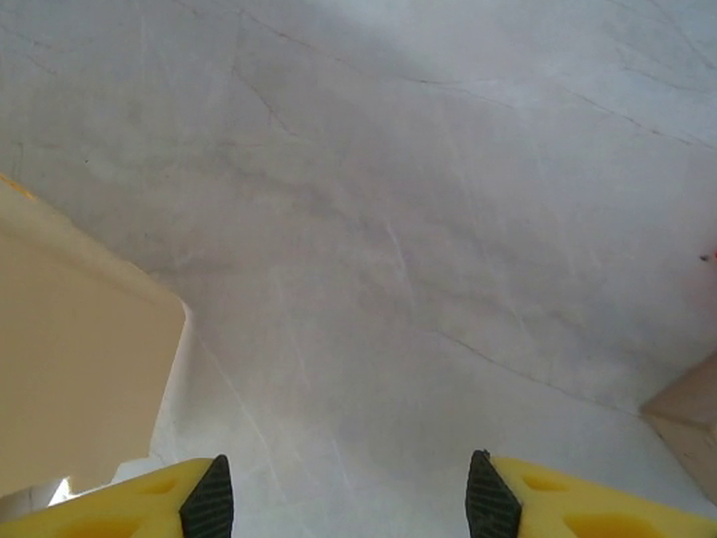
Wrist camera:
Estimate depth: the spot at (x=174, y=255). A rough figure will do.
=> 6 inches
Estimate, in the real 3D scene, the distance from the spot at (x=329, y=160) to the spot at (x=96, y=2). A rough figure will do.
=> 3 inches
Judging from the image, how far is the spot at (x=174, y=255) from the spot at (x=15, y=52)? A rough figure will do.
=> 3 inches
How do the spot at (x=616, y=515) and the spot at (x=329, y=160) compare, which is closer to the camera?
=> the spot at (x=616, y=515)
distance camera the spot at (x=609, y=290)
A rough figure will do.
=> 6 inches
